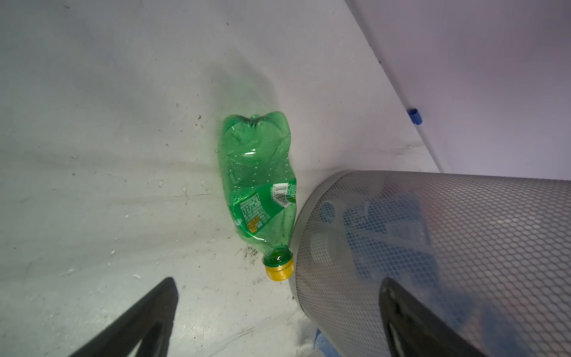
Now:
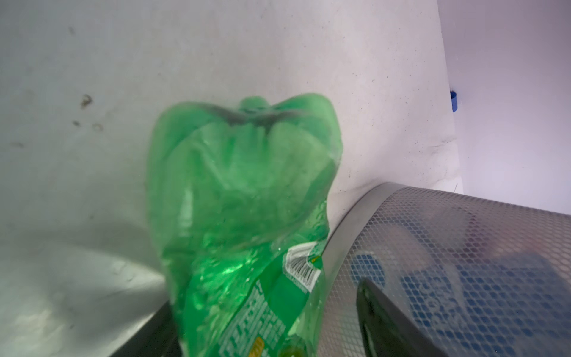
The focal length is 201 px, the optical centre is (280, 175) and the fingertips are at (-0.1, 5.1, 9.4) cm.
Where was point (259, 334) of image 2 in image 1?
[258, 215]
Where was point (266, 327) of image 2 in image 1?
[261, 215]
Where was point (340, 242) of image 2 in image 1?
[314, 199]
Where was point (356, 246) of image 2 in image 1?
[321, 199]
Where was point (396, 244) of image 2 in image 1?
[348, 199]
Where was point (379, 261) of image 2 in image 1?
[333, 205]
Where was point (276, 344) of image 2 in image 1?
[265, 222]
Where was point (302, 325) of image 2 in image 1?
[281, 221]
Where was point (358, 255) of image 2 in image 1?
[321, 204]
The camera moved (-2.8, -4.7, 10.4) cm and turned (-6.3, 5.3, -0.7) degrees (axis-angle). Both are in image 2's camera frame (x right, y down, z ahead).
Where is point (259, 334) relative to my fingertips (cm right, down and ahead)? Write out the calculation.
In image 1: (258, 215)
Lens distortion: small
With the camera's turn undone = (258, 215) rotated by (6.3, -5.3, 0.7) degrees = (239, 192)
Parallax in y = 192 − 334 = -142 px
Pixels from centre = 192 − 175 = 17 px
Depth = (focal length × move down − pixels from centre × move ahead) / parallax = (201 × (-4.7) − 17 × 10.4) / (-142) = (-944.7 − 176.8) / (-142) = -1121.5 / (-142) = 7.9 cm
Right of the camera ≈ -0.8 cm
Down from the camera ≈ 5.8 cm
From the fingertips = (right, down, depth) − fingertips = (-0.8, 5.8, 7.9) − (-0.1, 5.1, 9.4) = (-0.7, 0.7, -1.5) cm
If I closed now, would that point be between the fingertips? yes
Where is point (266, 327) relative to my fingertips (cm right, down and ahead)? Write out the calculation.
In image 1: (261, 215)
Lens distortion: small
With the camera's turn undone = (261, 215) rotated by (6.3, -5.3, 0.7) degrees = (242, 192)
Parallax in y = 192 − 327 = -135 px
Pixels from centre = 192 − 175 = 17 px
Depth = (focal length × move down − pixels from centre × move ahead) / parallax = (201 × (-4.7) − 17 × 10.4) / (-135) = (-944.7 − 176.8) / (-135) = -1121.5 / (-135) = 8.3 cm
Right of the camera ≈ -0.6 cm
Down from the camera ≈ 5.9 cm
From the fingertips = (right, down, depth) − fingertips = (-0.6, 5.9, 8.3) − (-0.1, 5.1, 9.4) = (-0.5, 0.8, -1.1) cm
If I closed now, would that point be between the fingertips? yes
